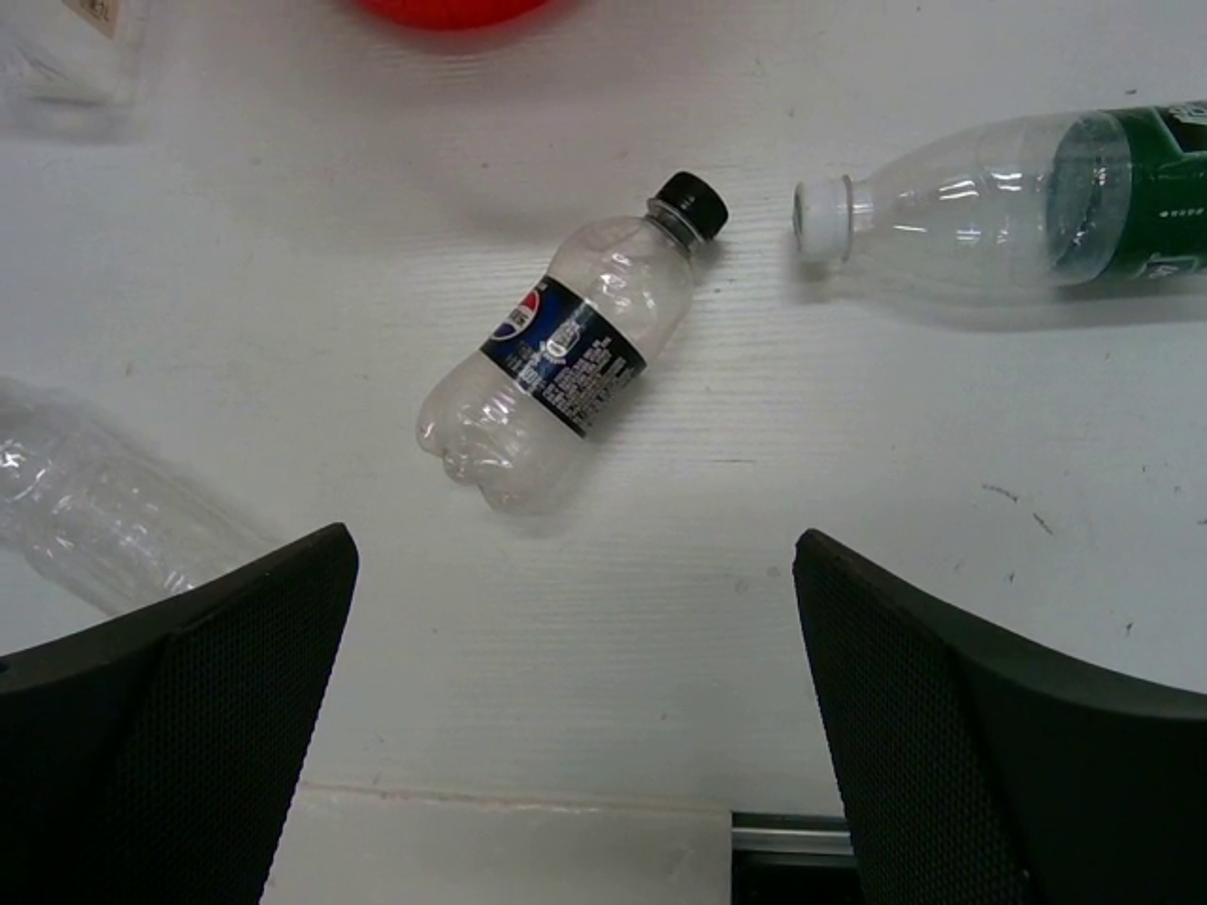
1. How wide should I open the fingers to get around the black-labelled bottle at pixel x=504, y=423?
Roughly 5.1 cm.
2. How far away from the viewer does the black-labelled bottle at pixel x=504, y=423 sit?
Roughly 28.5 cm from the viewpoint.
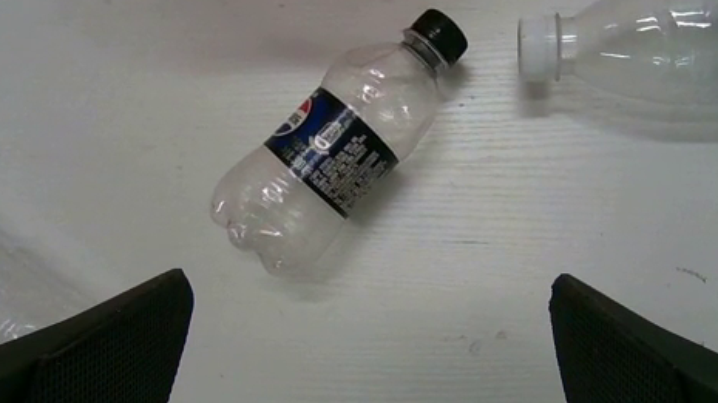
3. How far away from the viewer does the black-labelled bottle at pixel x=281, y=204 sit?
Roughly 28.9 cm from the viewpoint.
